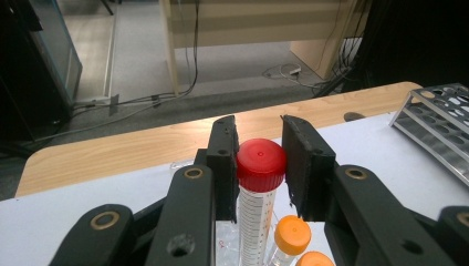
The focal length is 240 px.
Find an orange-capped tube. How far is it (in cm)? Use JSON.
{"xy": [292, 235], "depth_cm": 14.1}
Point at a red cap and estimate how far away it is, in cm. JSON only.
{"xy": [261, 157], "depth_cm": 9.7}
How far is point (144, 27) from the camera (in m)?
2.509
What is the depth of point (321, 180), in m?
0.078
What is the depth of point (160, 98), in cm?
157.7
